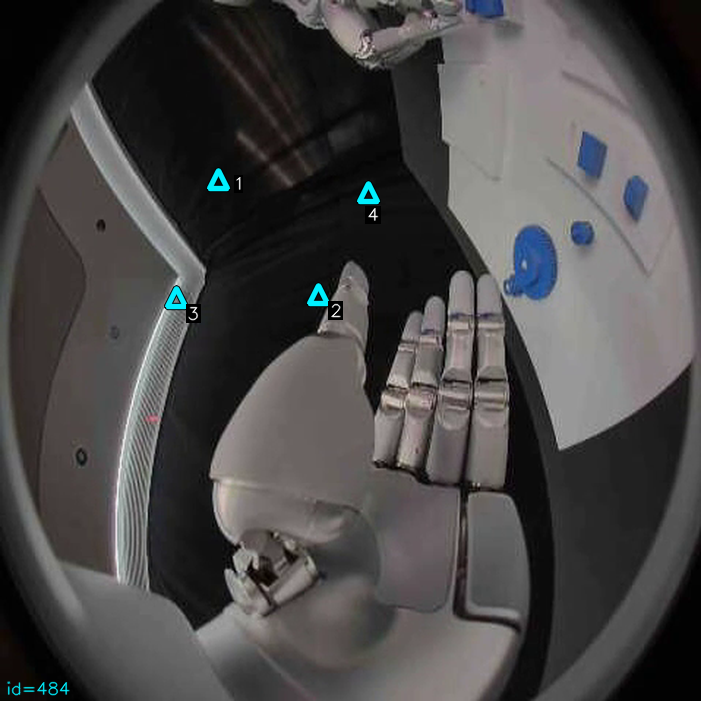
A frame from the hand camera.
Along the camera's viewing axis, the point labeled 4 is 103 centimetres out.
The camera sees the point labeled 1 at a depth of 84 centimetres.
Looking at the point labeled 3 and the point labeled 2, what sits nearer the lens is the point labeled 2.
